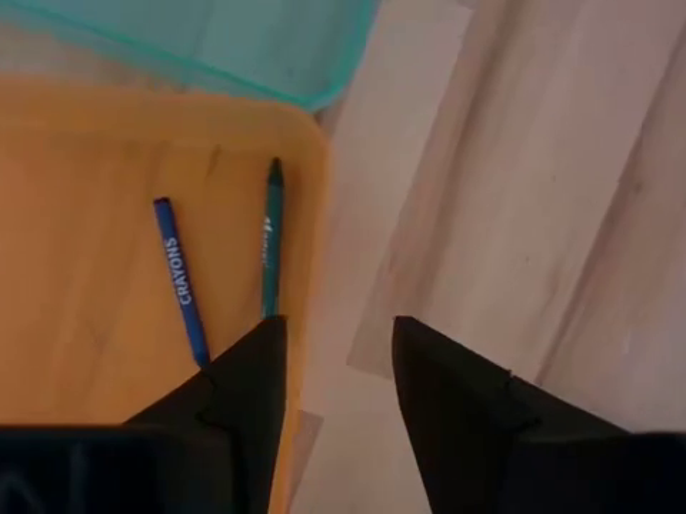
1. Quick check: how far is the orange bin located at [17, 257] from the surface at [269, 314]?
12.1 centimetres.
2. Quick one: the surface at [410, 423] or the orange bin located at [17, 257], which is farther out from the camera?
The orange bin located at [17, 257].
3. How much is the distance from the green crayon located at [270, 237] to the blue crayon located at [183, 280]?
4.5 centimetres.
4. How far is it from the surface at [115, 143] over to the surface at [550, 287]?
21.5 centimetres.
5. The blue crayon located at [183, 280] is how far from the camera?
21.0 centimetres.
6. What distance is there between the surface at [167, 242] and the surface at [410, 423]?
15.2 centimetres.
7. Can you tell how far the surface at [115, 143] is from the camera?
20.4 centimetres.
